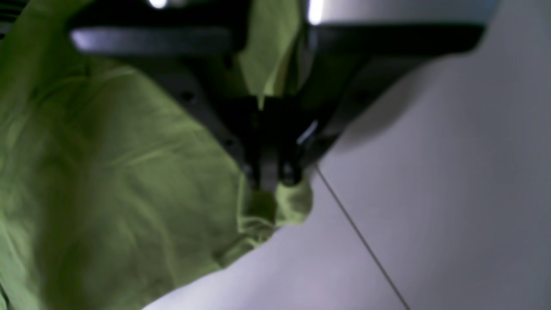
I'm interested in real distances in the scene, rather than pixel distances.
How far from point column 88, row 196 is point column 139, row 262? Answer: 6.9 cm
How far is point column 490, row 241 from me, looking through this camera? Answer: 13.0 cm
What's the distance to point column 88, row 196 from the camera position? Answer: 19.1 cm
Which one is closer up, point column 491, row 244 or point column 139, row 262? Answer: point column 491, row 244
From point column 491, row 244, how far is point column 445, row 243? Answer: 2.4 cm
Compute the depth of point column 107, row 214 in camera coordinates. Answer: 19.1 cm
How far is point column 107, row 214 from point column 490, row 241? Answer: 26.7 cm
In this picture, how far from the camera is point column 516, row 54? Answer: 11.8 cm
